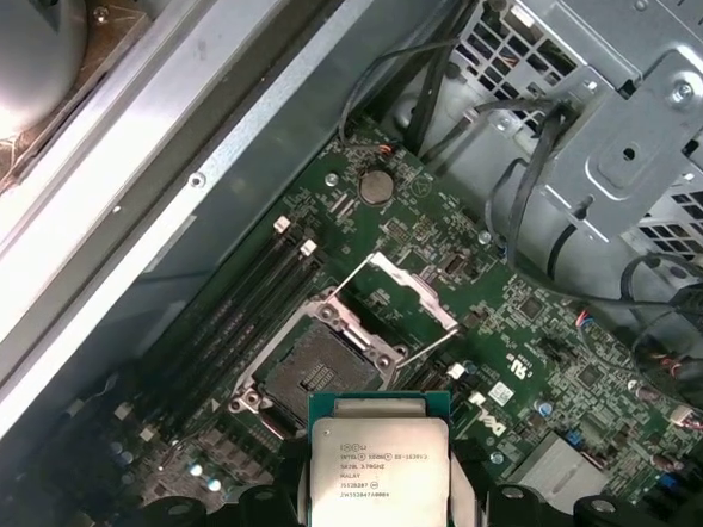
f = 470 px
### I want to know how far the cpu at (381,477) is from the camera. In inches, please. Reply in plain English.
It's about 5.5 inches away.

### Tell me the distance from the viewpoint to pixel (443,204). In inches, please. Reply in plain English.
I'd estimate 11.6 inches.

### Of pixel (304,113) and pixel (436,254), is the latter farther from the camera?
yes

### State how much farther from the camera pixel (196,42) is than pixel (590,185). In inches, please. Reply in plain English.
My estimate is 3.9 inches.

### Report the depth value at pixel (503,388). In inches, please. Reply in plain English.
Estimated at 11.7 inches.

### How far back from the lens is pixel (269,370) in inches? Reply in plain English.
11.6 inches from the camera.

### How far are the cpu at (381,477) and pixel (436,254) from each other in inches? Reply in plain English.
roughly 7.0 inches

